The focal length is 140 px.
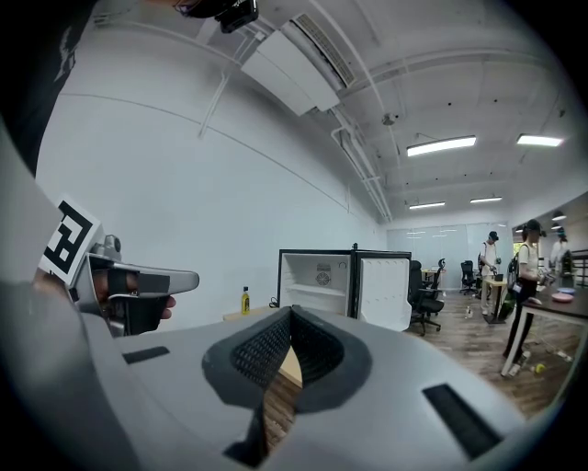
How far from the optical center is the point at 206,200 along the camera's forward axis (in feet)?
2.54

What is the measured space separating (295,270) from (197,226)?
0.66 metres

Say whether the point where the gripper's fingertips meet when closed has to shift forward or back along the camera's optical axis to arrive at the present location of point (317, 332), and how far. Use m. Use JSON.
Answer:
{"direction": "back", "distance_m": 0.030}

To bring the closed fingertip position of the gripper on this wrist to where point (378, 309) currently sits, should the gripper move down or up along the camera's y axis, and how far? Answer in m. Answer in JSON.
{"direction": "down", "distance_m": 0.282}

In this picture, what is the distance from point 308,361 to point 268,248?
1.06m

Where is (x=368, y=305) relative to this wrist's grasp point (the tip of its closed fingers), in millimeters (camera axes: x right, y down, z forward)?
(330, 251, 416)

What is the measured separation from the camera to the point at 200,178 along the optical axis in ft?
2.44

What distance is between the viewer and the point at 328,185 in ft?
6.43

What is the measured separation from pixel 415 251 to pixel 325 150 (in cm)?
400.6

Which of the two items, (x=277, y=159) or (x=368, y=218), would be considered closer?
(x=277, y=159)

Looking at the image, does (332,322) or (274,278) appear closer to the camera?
(332,322)

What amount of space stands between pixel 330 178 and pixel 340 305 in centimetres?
185.4

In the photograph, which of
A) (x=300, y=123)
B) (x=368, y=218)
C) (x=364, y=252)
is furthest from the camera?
(x=368, y=218)

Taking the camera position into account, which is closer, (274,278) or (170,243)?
(170,243)

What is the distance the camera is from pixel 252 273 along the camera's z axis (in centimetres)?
98.9

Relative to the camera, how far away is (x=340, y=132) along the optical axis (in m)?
1.55

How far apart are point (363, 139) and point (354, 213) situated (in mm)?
1385

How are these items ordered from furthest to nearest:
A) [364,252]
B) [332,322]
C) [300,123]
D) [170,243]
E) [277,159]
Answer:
1. [300,123]
2. [277,159]
3. [170,243]
4. [364,252]
5. [332,322]

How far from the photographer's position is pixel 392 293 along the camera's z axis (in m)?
0.56

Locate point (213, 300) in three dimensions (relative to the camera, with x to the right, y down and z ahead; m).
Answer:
(-0.511, 0.407, 0.759)

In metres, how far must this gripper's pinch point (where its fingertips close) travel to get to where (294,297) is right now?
0.80

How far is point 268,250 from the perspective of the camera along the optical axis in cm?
111.6

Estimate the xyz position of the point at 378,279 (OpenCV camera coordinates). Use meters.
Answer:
(0.372, 0.192, 0.548)

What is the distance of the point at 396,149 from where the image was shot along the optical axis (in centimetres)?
176.0

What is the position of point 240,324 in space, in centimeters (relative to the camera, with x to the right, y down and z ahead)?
(-3.6, 5.8, 7.9)

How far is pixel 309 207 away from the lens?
156.9 centimetres

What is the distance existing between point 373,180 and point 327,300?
100.09 inches
